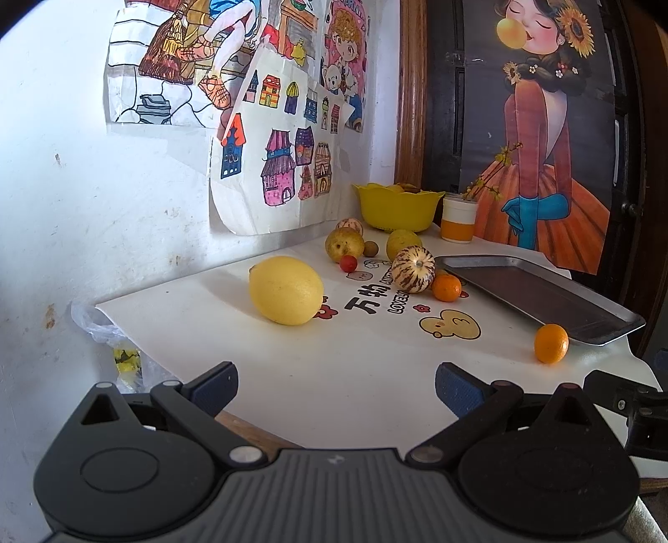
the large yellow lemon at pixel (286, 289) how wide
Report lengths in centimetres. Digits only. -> 5.9
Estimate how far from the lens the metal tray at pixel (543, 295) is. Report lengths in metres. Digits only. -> 0.358
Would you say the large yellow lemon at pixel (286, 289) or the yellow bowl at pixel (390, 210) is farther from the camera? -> yellow bowl
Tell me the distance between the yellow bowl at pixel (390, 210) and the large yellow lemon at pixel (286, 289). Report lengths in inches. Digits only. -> 17.9
